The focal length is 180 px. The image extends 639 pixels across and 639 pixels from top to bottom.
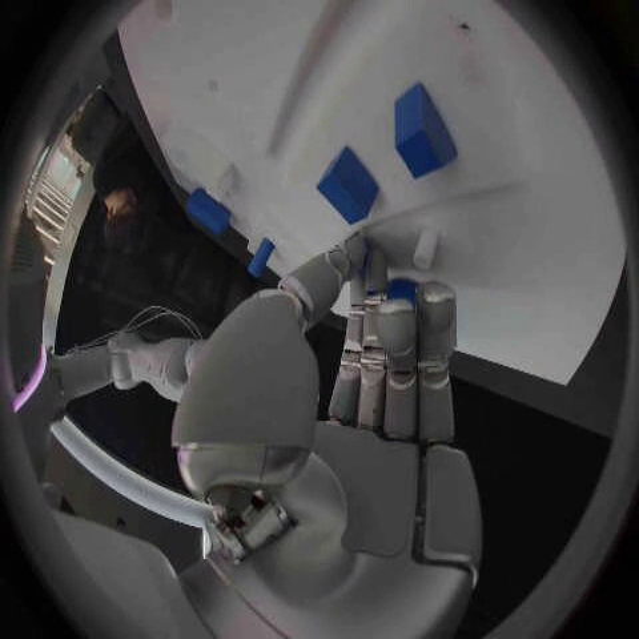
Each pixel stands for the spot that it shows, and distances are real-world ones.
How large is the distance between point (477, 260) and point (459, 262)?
1.1cm

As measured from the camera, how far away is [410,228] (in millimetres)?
88

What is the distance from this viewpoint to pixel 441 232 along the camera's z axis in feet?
0.249

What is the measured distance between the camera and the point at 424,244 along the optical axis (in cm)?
7.6

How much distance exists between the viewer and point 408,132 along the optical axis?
32 millimetres

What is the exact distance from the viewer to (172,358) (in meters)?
0.285

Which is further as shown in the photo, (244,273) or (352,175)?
(244,273)

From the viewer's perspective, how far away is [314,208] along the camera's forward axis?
0.395 ft

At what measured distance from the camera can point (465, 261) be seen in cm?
7.9

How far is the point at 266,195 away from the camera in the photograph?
138 millimetres

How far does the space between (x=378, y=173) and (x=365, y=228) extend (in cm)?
4.9

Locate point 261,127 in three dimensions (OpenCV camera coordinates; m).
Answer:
(-0.031, -0.079, 0.070)

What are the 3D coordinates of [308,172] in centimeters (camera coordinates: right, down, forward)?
(-0.7, -6.2, 8.3)

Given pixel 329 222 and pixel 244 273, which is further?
pixel 244 273

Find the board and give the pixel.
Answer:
[519,253]

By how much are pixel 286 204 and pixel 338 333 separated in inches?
35.93

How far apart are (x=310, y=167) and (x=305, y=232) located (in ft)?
0.263

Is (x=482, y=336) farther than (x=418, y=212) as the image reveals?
Yes
